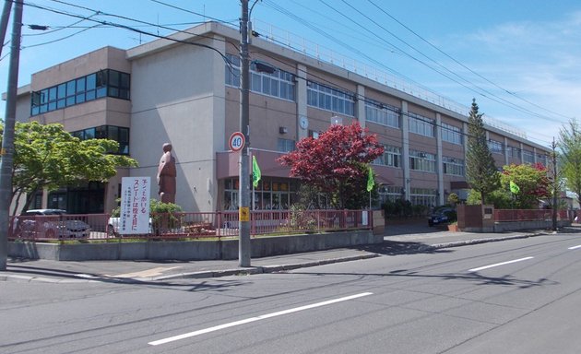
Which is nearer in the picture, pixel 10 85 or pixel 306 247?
pixel 10 85

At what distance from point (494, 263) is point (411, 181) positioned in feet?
112

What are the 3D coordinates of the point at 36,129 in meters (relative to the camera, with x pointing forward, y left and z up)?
(22.56, 11.94, 2.23)

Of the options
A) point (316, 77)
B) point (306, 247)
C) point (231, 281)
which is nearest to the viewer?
point (231, 281)

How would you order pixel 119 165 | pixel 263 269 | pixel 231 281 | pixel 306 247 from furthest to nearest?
pixel 119 165 > pixel 306 247 > pixel 263 269 > pixel 231 281

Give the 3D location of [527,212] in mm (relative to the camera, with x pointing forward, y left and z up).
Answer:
(39094, -19333, -2891)

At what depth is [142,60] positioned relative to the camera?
33.4m

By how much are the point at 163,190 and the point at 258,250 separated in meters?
5.55

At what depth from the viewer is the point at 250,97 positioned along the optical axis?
30.9 m

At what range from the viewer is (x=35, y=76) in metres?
38.9

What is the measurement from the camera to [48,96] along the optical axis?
124ft

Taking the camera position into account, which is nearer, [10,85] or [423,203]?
[10,85]

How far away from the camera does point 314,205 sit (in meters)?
26.0

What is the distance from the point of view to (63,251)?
1616cm

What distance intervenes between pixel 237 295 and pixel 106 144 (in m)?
17.6

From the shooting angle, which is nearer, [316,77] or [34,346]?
[34,346]

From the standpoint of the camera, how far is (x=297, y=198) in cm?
3341

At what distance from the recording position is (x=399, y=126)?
4788cm

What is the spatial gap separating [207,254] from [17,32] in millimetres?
9207

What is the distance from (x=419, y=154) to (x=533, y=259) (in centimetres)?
3559

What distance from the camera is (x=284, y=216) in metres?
19.1

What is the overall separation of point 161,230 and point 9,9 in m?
8.36

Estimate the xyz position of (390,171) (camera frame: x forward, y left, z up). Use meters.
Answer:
(40.00, -8.33, 0.50)
